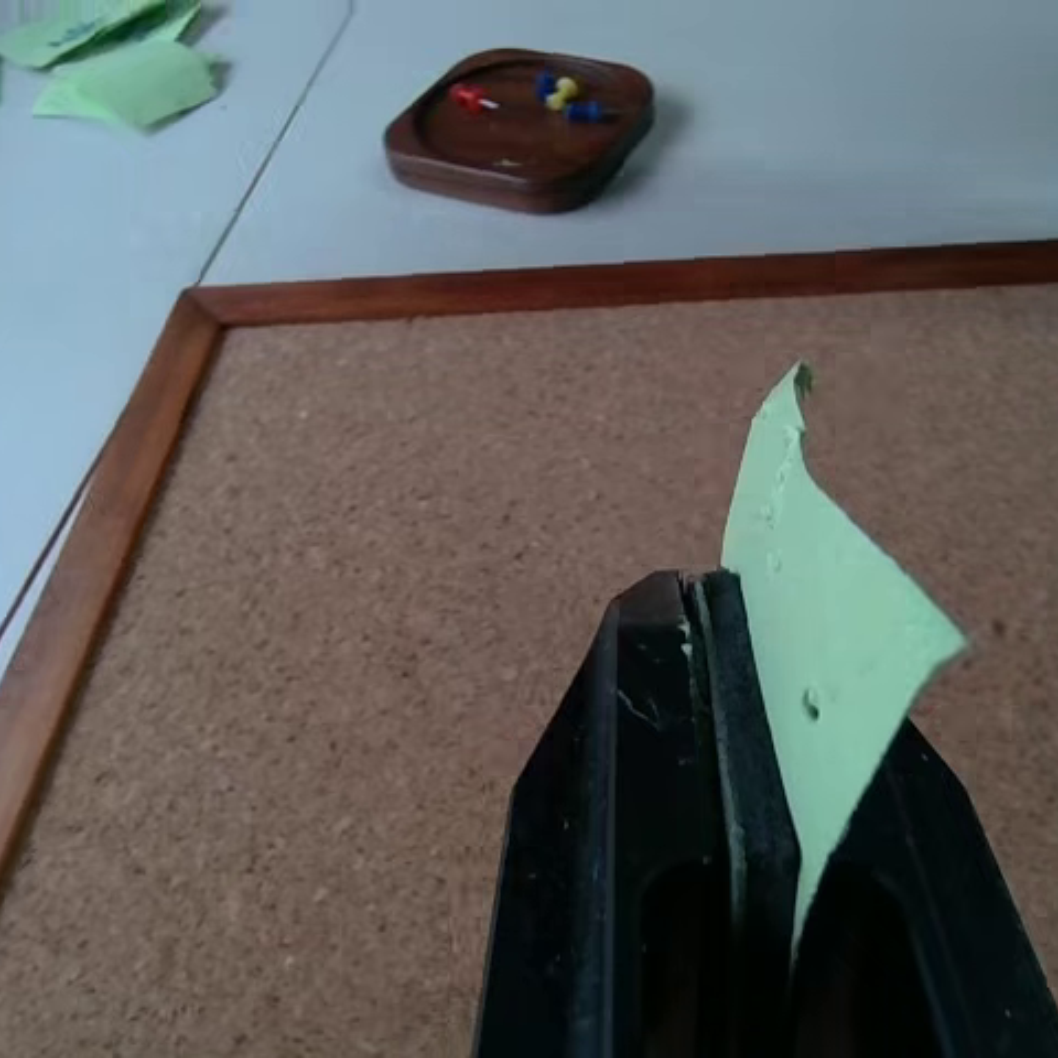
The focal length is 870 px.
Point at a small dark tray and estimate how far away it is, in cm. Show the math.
Location: (519, 133)
Edges: (409, 106), (634, 151)
Apparent size = √((634 − 409)² + (151 − 106)²) = 229 px
Real size ≈ 8.8 cm
Distance from the camera = focal length × real size / apparent size = 870 × 8.8 / 229 = 33.4 cm
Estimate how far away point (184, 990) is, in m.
0.155
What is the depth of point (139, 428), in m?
0.240
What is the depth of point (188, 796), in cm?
17.6
